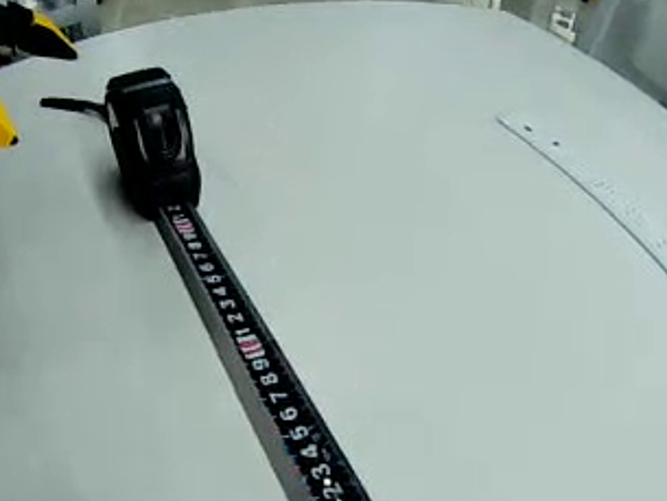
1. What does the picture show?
A black tape measure lies on a pale surface with its black blade pulled out toward the camera, and a thin, light-coloured strip with holes lies off to the right.
2. Camera distance of the surface at (27,268), in mm?
244 mm or so.
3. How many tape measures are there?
There is one tape measure.
4. quick check: the point @ (151,132) or the surface at (582,154) closer to cam?
The point @ (151,132) is closer to the camera.
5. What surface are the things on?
A smooth, pale grey-white tabletop
